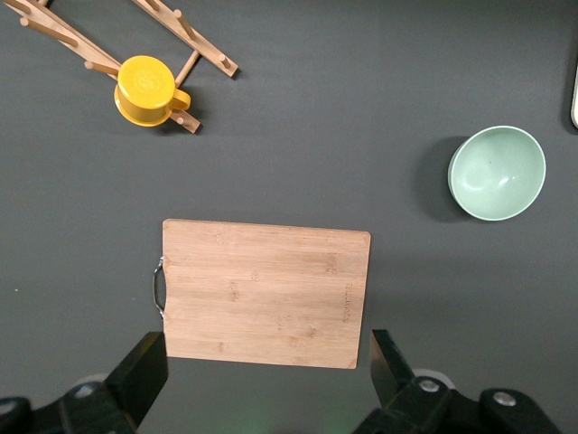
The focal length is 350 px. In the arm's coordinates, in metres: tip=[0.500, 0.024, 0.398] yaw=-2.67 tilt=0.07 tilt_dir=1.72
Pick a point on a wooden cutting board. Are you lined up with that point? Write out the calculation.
Wooden cutting board: at (259, 293)
Spot straight below the gripper: (291, 219)
Error right in the image ≈ -0.054 m
Error up in the image ≈ -0.121 m
Image right, in the arm's axes = (cos(yaw), sin(yaw)) = (cos(-2.67), sin(-2.67)) = (-0.891, -0.454)
Image up, in the arm's axes = (-sin(yaw), cos(yaw)) = (0.454, -0.891)
Move = error right × image right + error up × image up = -0.054 × (-0.891, -0.454) + (-0.121) × (0.454, -0.891) = (-0.007, 0.132) m
Goal = tip + move = (0.500, 0.024) + (-0.007, 0.132) = (0.493, 0.156) m
Distance to move = √((-0.007)² + 0.132²) = 0.132 m
Lined up (within 0.02 m)? 0.132 ≥ 0.02, so no
